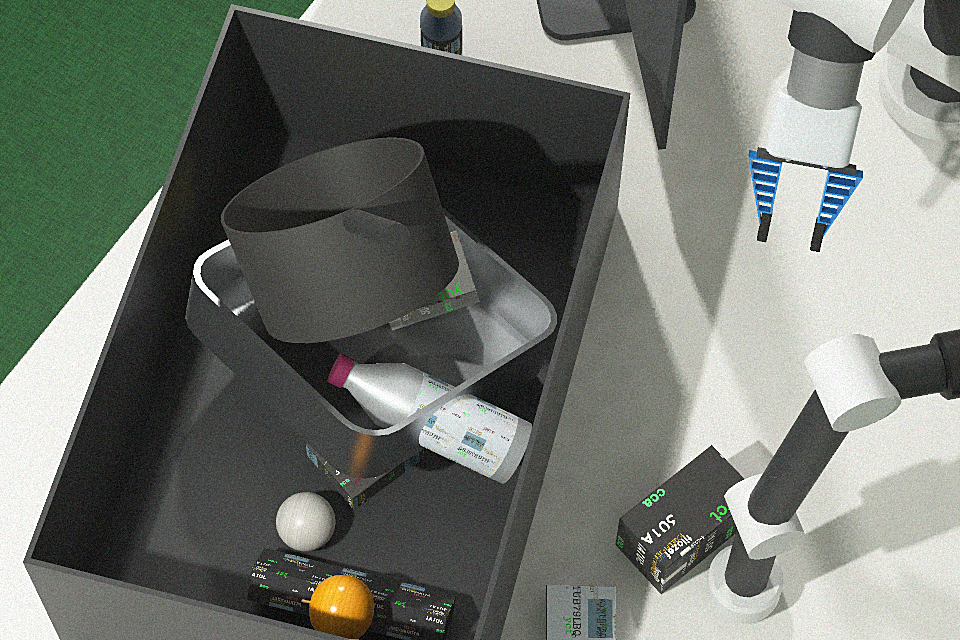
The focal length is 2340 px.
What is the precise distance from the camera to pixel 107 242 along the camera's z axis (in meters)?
3.31

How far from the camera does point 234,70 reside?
92.00 inches

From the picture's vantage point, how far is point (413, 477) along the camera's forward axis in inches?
90.30

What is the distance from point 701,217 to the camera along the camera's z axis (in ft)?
7.97

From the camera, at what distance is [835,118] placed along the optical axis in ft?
6.87

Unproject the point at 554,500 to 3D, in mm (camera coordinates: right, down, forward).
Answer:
(73, 176, 2286)

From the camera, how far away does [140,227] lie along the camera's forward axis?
2.42 meters

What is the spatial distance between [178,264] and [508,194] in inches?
14.31

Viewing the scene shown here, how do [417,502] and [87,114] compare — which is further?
[87,114]

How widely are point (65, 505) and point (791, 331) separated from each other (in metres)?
0.76

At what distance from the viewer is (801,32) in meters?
2.05

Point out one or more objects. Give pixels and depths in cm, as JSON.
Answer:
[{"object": "box", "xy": [390, 596], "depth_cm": 218.7}, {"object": "ball", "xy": [305, 521], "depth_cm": 221.4}]

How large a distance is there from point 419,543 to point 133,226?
1.517 feet

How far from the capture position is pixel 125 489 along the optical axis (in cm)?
228.7

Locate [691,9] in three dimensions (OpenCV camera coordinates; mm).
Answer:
(229, -336, 2535)

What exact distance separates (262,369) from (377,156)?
240 millimetres

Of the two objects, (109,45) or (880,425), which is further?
(109,45)

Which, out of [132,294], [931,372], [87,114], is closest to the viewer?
[931,372]
